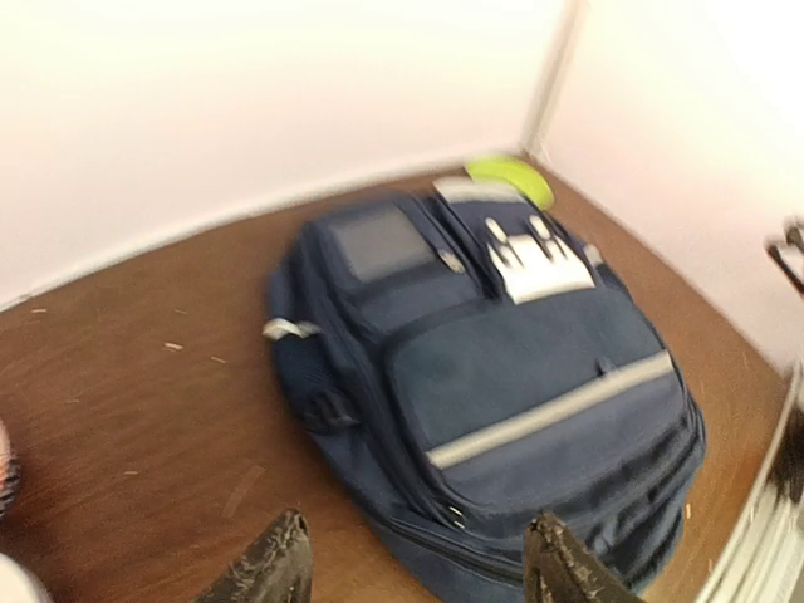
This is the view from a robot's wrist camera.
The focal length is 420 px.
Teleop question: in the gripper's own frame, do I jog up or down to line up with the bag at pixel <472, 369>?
down

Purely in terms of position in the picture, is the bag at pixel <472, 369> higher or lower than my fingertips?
higher

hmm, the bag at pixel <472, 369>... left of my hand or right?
right

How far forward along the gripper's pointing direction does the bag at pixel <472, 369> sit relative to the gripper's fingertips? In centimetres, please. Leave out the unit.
19.6

